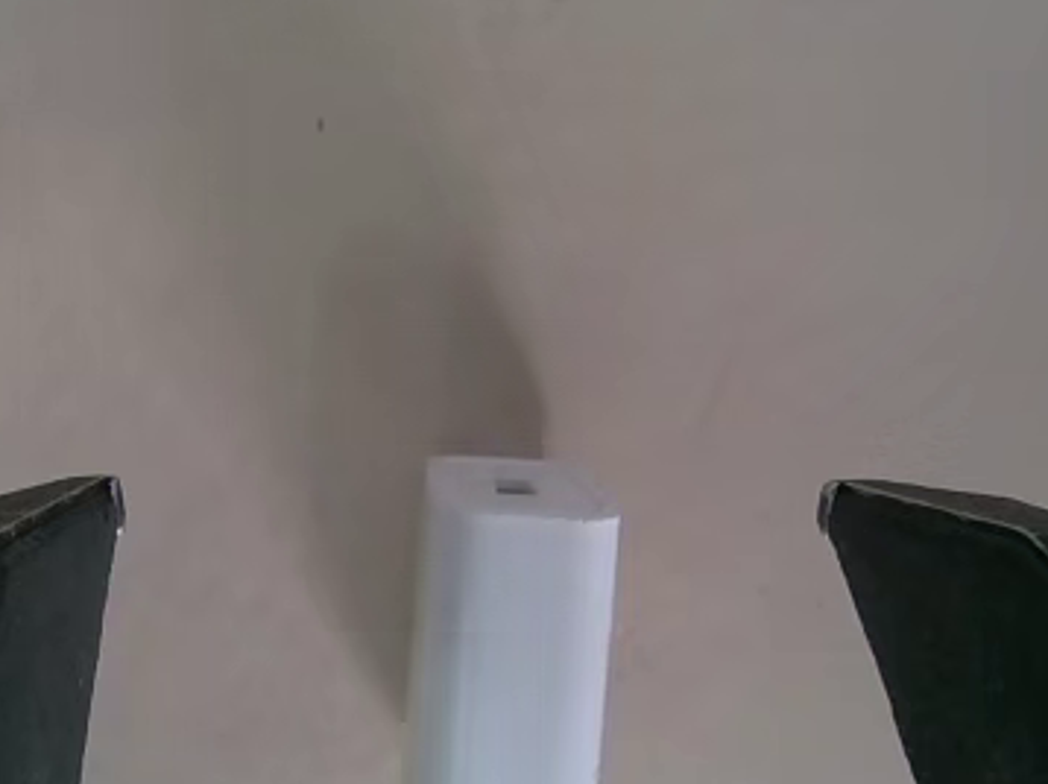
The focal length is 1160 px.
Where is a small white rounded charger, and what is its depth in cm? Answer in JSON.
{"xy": [510, 665], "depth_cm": 13.7}
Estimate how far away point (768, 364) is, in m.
0.155
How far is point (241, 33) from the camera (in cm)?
14.6
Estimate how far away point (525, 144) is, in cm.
14.9
